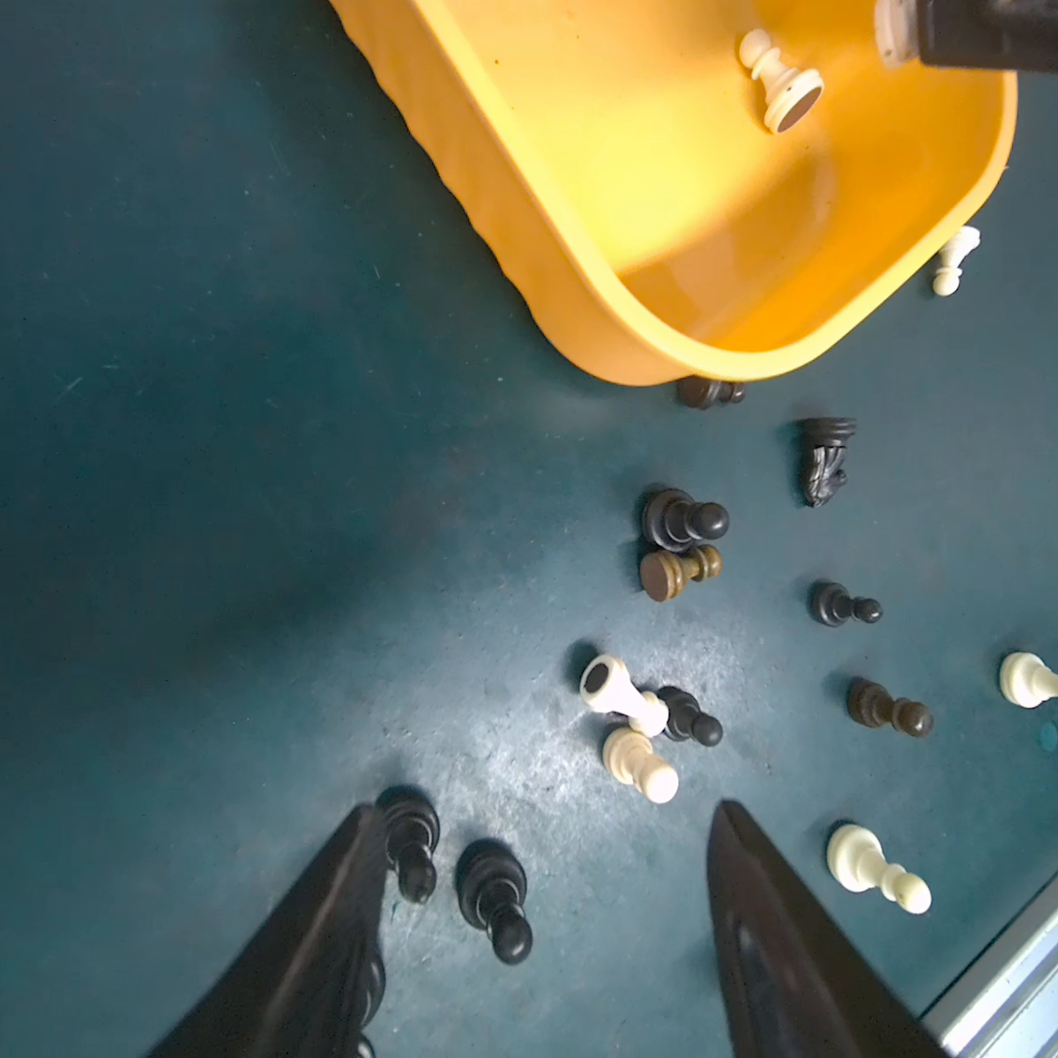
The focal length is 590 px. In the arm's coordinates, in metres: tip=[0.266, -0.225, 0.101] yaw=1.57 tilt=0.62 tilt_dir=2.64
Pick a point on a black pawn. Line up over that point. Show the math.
Black pawn: pixel (413, 821)
Spot straight below the gripper: (448, 712)
Offset right in the image: about -0.012 m
Offset up in the image: about -0.025 m
Image right, in the arm's axes = (cos(yaw), sin(yaw)) = (cos(1.57), sin(1.57)) = (0.001, 1.000)
Image up, in the arm's axes = (-sin(yaw), cos(yaw)) = (-1.000, 0.001)
Move = offset right * image right + offset up * image up = -0.012 * (0.001, 1.000) + (-0.025) * (-1.000, 0.001) = (0.025, -0.012) m
Goal = tip + move = (0.266, -0.225) + (0.025, -0.012) = (0.291, -0.237) m
Distance to move = sqrt(0.025^2 + (-0.012)^2) = 0.028 m
Lined up before moving (within 0.02 m)? 0.028 >= 0.02, so no
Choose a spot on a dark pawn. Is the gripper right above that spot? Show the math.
Dark pawn: pixel (489, 868)
Spot straight below the gripper: (448, 712)
Offset right in the image: about 0.011 m
Offset up in the image: about -0.042 m
Image right, in the arm's axes = (cos(yaw), sin(yaw)) = (cos(1.57), sin(1.57)) = (0.001, 1.000)
Image up, in the arm's axes = (-sin(yaw), cos(yaw)) = (-1.000, 0.001)
Move = offset right * image right + offset up * image up = 0.011 * (0.001, 1.000) + (-0.042) * (-1.000, 0.001) = (0.042, 0.011) m
Goal = tip + move = (0.266, -0.225) + (0.042, 0.011) = (0.308, -0.214) m
Distance to move = sqrt(0.042^2 + 0.011^2) = 0.043 m
Lined up (within 0.02 m)? 0.043 >= 0.02, so no
